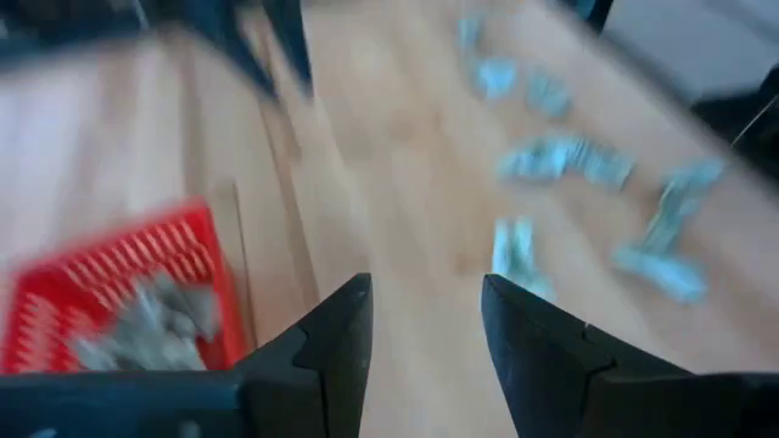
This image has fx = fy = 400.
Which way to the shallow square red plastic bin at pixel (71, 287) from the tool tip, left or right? The shallow square red plastic bin at pixel (71, 287)? left.
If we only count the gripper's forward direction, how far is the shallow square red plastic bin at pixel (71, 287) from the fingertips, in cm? 11.2 cm from the fingertips.
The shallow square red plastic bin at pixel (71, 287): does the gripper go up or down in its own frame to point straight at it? To aim directly at the shallow square red plastic bin at pixel (71, 287), the end effector must shift, in its own frame, down.
